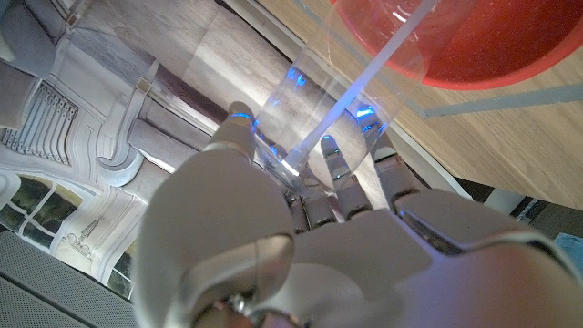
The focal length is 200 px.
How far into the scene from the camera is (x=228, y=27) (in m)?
0.415

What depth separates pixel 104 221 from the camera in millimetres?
600

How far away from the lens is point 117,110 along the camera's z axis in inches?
17.69

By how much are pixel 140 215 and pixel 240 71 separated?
501mm

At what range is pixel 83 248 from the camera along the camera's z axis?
0.592m

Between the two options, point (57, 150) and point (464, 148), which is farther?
point (57, 150)

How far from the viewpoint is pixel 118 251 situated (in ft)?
1.938

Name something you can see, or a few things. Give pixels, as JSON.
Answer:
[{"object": "clear bottle", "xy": [314, 109]}, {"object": "red bowl", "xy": [492, 55]}]

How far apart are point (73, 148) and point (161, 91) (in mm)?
268

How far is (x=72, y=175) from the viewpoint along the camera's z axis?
0.556m

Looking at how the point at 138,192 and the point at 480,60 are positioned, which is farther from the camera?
the point at 138,192

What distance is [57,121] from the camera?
46.1 centimetres

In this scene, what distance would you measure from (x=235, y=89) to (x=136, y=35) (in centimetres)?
22.7

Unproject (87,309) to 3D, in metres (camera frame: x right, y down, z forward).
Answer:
(-1.099, 0.668, 1.086)

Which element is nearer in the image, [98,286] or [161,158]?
[161,158]

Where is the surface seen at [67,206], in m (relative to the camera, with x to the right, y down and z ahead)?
(-0.672, 0.089, 0.604)

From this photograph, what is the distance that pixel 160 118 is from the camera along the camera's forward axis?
45.3 centimetres

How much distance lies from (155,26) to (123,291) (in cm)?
67.8
